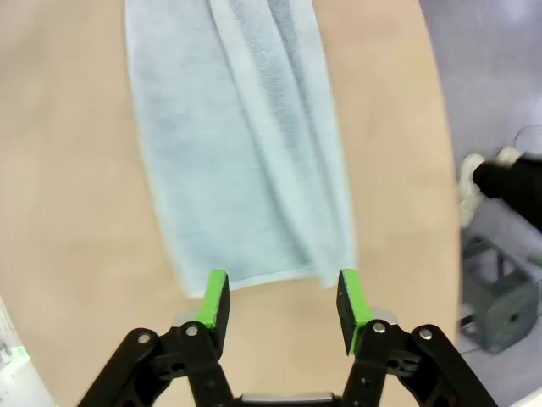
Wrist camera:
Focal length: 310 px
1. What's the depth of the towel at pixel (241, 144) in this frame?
10.0 inches
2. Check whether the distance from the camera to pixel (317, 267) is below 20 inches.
yes
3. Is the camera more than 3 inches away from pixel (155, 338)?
yes
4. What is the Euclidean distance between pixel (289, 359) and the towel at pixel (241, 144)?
8.6 inches
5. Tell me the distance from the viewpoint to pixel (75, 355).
12.3 inches
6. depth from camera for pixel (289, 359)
11.6 inches
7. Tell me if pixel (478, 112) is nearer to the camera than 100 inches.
yes
